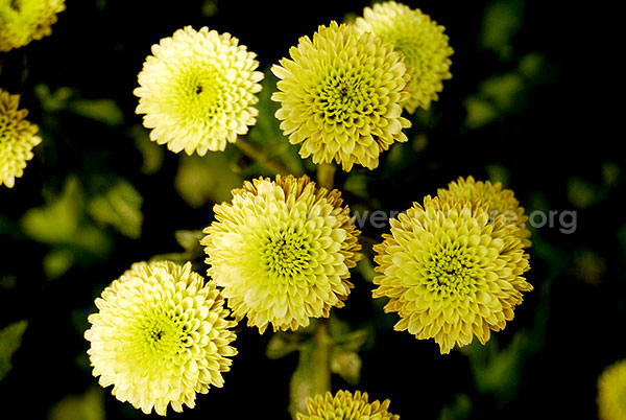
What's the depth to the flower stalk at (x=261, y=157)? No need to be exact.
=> Estimated at 22 centimetres.
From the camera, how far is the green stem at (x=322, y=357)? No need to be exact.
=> Its depth is about 21 centimetres.
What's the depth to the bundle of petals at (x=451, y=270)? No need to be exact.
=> Roughly 19 centimetres from the viewpoint.
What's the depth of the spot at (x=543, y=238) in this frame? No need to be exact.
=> The camera is 26 centimetres from the spot at (x=543, y=238).
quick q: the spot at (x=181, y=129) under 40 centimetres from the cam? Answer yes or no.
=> yes
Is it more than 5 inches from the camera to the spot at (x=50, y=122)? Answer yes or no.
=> yes
